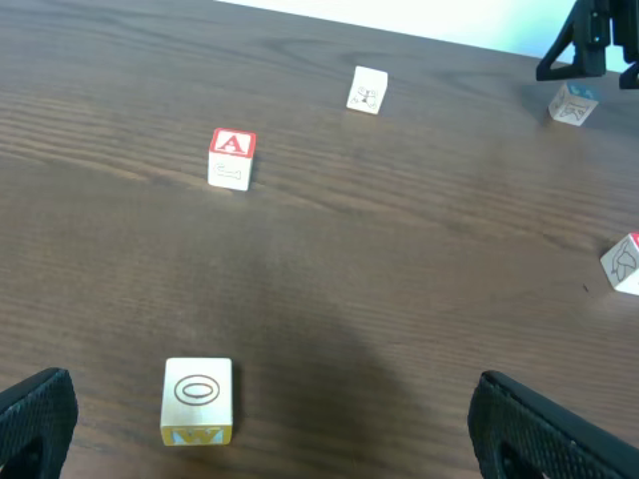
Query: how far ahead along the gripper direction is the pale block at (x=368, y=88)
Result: 34.4cm
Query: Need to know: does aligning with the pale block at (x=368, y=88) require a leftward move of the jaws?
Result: no
